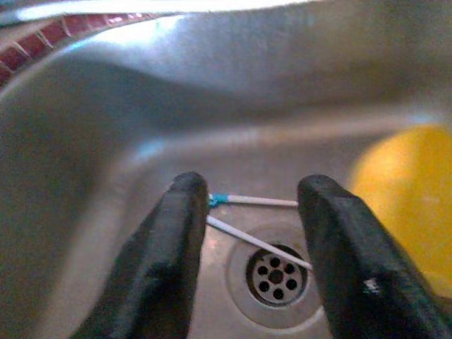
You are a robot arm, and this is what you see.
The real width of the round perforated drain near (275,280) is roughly 4.8 cm.
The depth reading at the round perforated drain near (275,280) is 23.4 cm.
